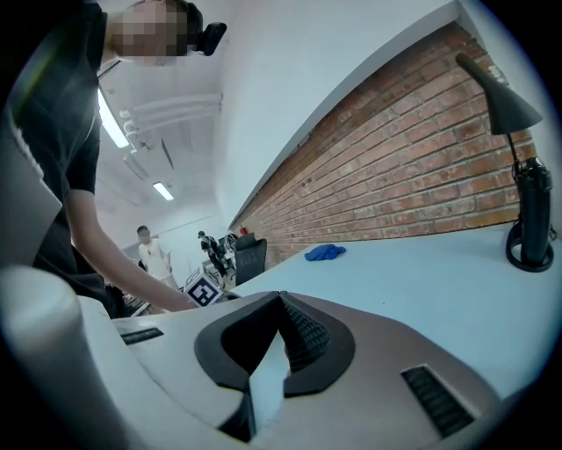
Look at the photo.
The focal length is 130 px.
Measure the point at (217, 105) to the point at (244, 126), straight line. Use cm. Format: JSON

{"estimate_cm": 96.7}

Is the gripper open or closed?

The gripper's fingertips look closed together.

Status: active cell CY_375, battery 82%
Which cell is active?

The active cell is CY_375.

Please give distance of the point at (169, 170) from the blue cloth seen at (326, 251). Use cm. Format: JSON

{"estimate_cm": 363.3}

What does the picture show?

A gripper's view of a white table with a blue cloth and a dark lamp on it, beside a brick wall, with a person in a dark shirt standing on the left and others in the background.

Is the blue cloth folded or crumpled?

Crumpled

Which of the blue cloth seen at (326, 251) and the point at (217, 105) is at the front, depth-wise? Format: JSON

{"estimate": "blue cloth seen at (326, 251)"}

